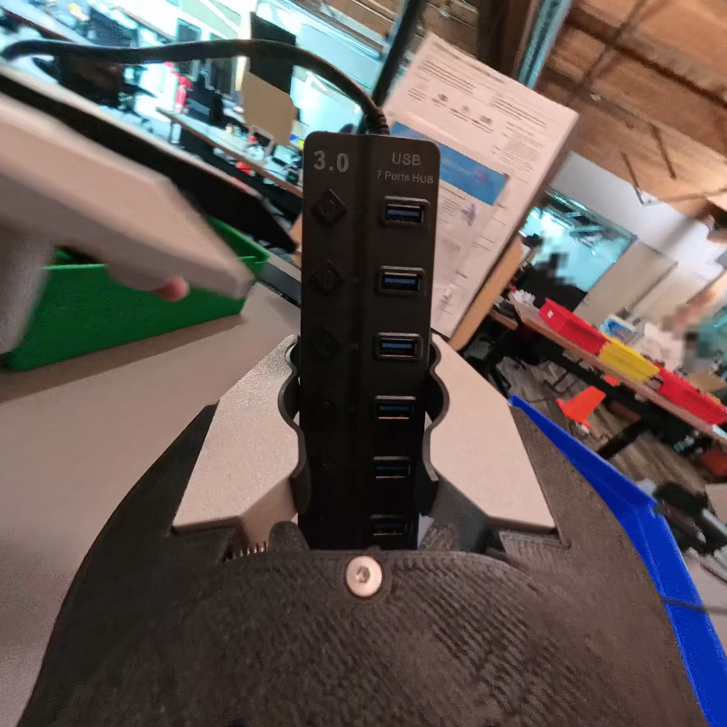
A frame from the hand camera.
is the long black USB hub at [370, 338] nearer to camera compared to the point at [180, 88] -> Yes.
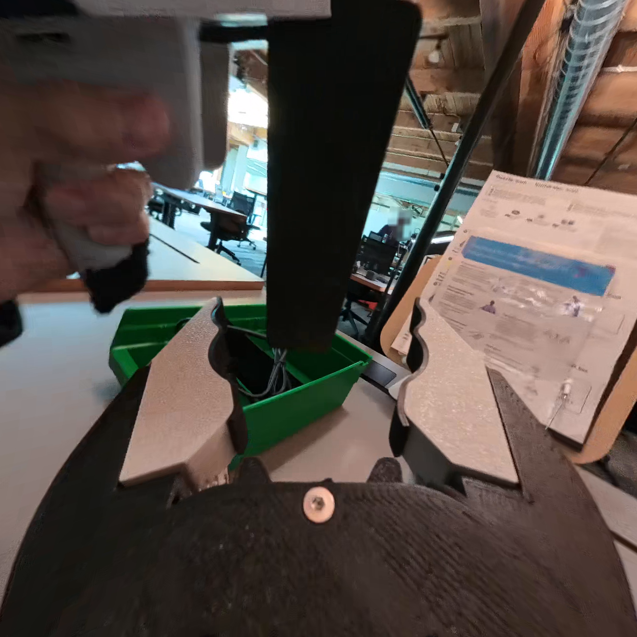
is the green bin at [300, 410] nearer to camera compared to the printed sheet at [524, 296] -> Yes.
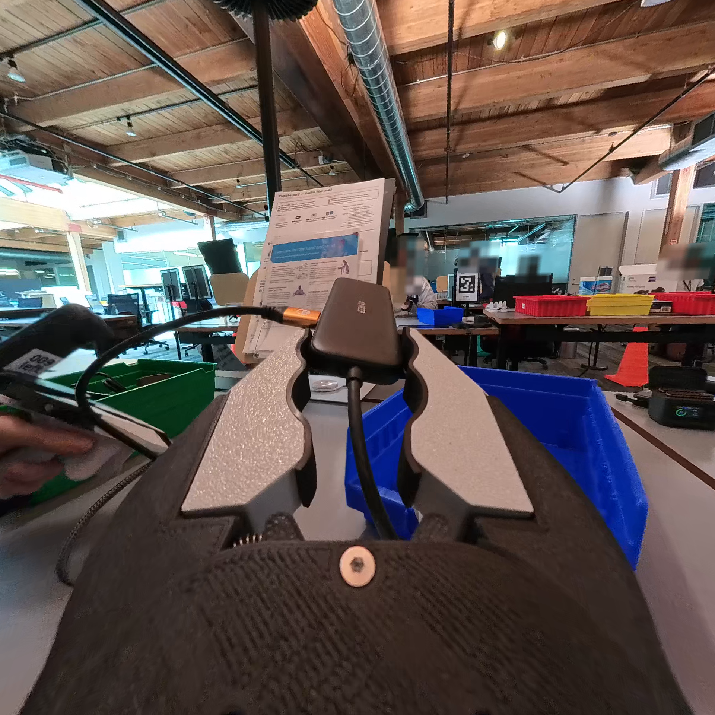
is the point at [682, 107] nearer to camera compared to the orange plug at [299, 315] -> No.
